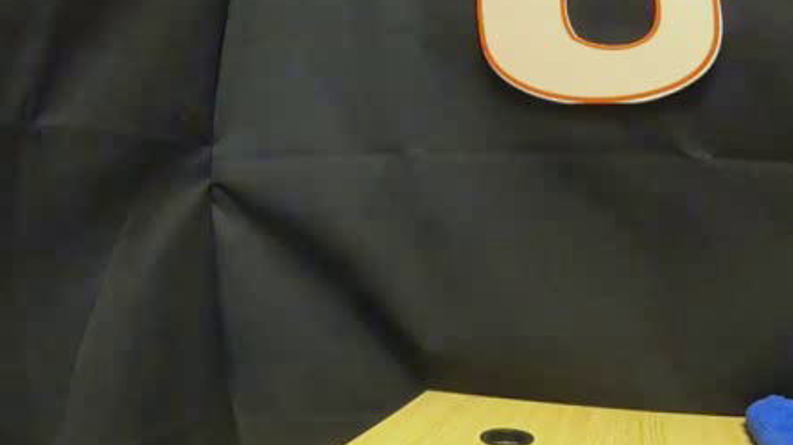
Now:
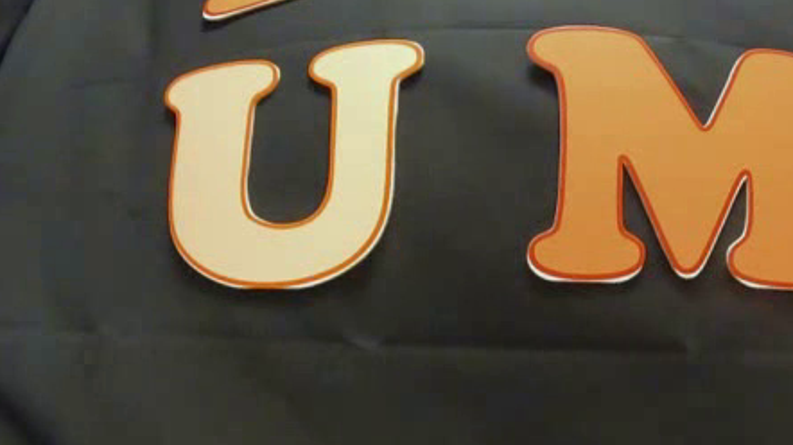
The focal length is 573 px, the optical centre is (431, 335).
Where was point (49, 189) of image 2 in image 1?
[337, 22]
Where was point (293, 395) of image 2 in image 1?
[631, 213]
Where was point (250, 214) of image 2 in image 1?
[575, 37]
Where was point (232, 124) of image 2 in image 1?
out of view
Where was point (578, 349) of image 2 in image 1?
out of view
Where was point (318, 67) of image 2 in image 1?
out of view
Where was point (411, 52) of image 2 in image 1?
out of view
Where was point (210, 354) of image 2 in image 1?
[542, 173]
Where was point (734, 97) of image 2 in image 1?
out of view
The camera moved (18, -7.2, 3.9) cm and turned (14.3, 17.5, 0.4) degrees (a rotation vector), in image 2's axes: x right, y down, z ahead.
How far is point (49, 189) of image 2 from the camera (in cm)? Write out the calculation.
In image 1: (337, 22)
Lens distortion: too large to triangulate
Estimated depth ~ 60.9 cm
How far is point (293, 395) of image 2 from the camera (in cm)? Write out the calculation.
In image 1: (631, 213)
Lens distortion: too large to triangulate
Estimated depth ~ 62.0 cm
